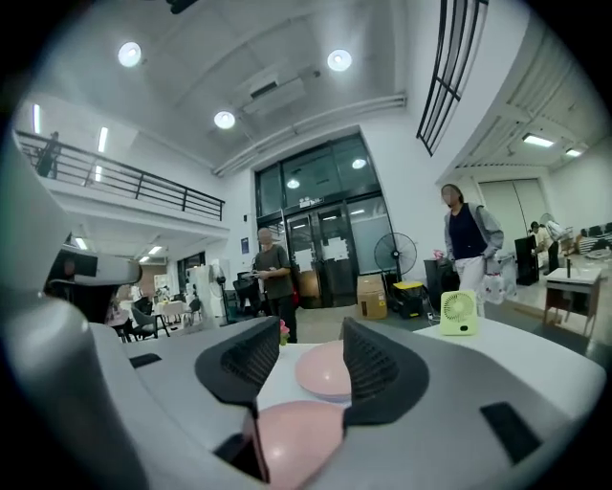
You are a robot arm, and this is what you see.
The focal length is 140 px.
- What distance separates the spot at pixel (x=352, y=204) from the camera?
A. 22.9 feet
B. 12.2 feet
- B.
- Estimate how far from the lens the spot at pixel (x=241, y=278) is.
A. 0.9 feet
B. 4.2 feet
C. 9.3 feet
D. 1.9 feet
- C.
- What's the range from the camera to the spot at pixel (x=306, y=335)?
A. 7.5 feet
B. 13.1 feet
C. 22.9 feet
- A.
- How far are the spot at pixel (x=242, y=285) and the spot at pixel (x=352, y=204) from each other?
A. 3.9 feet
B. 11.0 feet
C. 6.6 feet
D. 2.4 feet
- B.
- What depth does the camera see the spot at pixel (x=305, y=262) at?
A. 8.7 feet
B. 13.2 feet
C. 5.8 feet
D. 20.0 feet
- B.
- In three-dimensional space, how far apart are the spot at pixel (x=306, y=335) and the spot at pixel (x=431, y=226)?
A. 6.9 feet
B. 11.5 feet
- B.
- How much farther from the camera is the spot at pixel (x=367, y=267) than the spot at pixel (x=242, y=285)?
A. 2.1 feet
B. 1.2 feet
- A.
